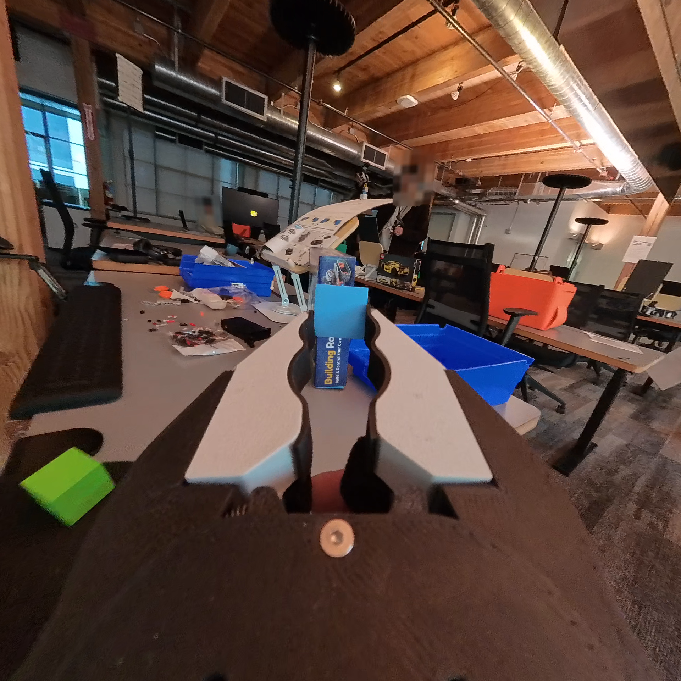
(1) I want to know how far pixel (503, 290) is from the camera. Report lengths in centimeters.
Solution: about 177.3 centimeters
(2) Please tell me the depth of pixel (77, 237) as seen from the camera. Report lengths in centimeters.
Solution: about 465.2 centimeters
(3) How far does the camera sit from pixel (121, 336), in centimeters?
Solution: about 52.7 centimeters
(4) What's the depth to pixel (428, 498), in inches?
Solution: about 2.5 inches
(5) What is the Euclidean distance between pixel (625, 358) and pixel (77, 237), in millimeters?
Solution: about 6761 millimeters
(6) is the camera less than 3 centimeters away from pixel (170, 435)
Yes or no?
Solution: no
